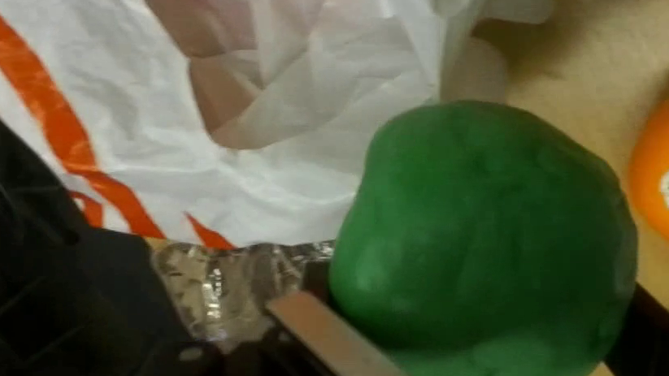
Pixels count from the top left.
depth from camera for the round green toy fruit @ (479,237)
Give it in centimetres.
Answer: 12.2
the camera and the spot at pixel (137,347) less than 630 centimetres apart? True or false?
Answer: true
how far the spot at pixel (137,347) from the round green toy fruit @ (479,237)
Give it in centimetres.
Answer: 333.2
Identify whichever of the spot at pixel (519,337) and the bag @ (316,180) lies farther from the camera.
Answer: bag @ (316,180)
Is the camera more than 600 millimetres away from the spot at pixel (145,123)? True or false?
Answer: false
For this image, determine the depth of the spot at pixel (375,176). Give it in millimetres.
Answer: 138
